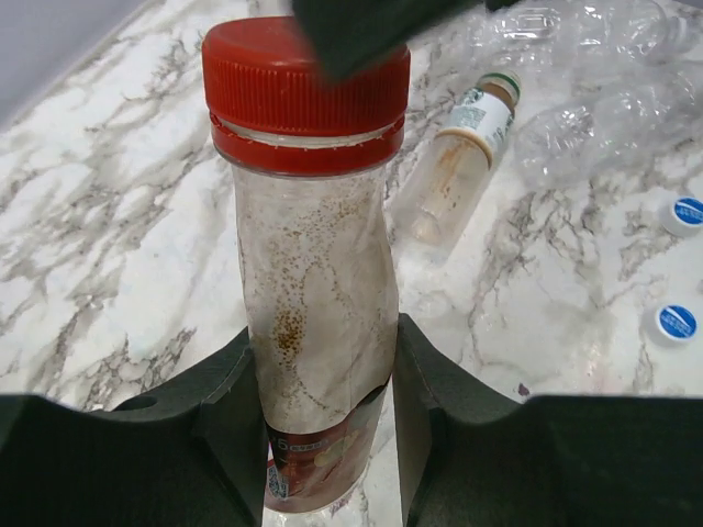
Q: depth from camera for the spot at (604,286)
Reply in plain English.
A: Around 33.6cm.
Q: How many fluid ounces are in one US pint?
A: 16 US fluid ounces
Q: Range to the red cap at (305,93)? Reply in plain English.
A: It's 7.0cm away.
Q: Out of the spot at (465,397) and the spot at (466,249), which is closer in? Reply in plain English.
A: Looks like the spot at (465,397).
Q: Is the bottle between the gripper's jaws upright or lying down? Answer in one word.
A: Upright
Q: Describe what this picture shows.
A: A dark gripper holds a stained plastic bottle with a red lid above a marble-patterned surface where other clear bottles and some loose caps lie.
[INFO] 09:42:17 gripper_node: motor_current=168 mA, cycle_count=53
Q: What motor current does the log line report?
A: The log line reports a motor current of 168 mA.
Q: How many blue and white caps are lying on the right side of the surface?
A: There are two blue and white caps.
